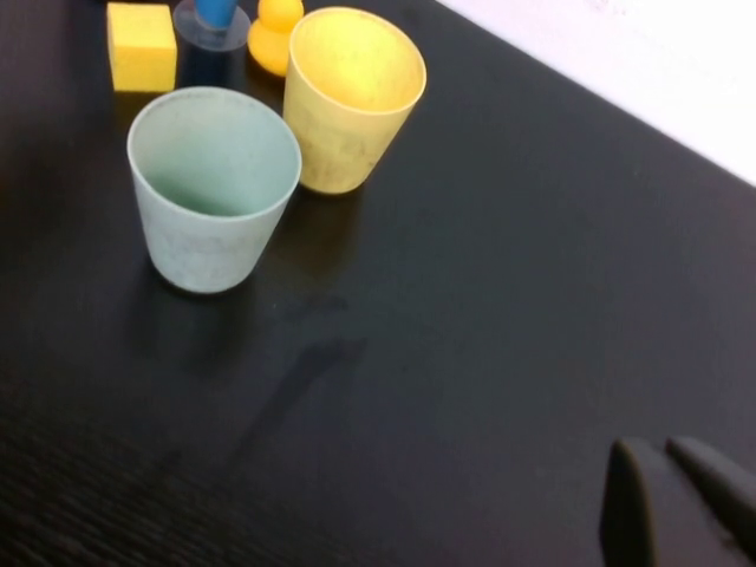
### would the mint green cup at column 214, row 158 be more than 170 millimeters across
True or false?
false

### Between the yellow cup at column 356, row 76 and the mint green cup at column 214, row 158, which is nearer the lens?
the mint green cup

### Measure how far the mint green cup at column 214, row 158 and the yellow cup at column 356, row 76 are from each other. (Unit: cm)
12.8 centimeters

